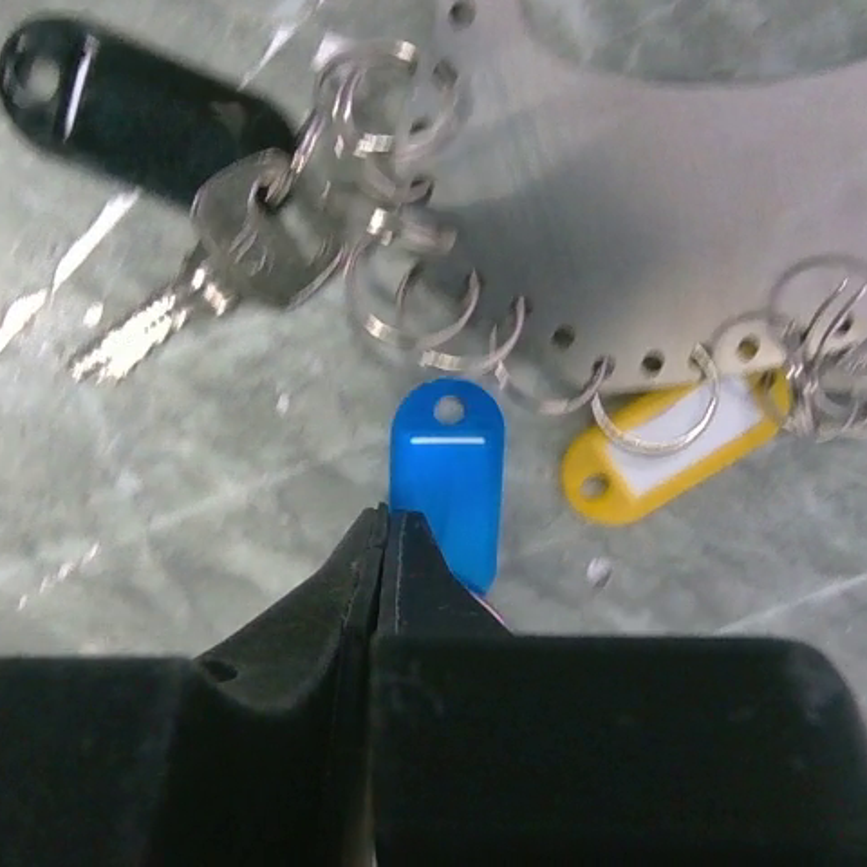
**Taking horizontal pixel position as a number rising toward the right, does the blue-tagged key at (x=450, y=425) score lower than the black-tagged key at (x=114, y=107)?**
no

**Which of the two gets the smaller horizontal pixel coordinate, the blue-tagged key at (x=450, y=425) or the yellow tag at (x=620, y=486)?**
the blue-tagged key

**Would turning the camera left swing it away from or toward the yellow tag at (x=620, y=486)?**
away from

